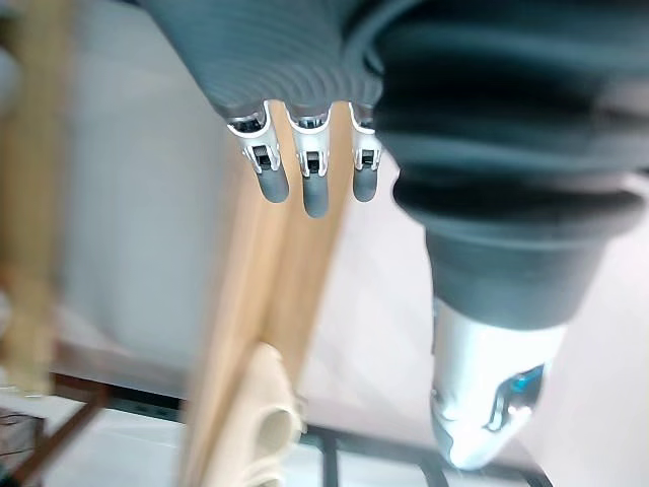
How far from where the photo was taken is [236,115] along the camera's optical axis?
9.0 centimetres

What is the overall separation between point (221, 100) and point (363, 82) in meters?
0.036

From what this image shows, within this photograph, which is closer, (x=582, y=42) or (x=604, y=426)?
(x=582, y=42)

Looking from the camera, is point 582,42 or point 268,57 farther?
point 268,57

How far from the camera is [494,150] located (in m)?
0.045

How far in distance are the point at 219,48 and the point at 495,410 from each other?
3.91 inches

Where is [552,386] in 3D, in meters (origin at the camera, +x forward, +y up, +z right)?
(0.529, -0.231, 0.378)

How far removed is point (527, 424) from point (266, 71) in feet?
2.277

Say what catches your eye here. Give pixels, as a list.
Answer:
- cream slipper (265,415)

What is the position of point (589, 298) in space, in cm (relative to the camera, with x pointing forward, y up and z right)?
(49.5, -7.5, 41.4)

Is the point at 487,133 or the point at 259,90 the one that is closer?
the point at 487,133

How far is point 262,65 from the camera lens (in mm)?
60

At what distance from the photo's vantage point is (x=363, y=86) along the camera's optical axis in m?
0.062

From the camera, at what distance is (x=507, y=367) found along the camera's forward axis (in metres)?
0.065

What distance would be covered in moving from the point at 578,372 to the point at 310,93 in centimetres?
67.2

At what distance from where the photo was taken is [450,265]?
0.061 m

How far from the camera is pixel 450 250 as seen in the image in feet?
0.197

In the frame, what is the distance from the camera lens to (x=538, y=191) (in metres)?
0.048
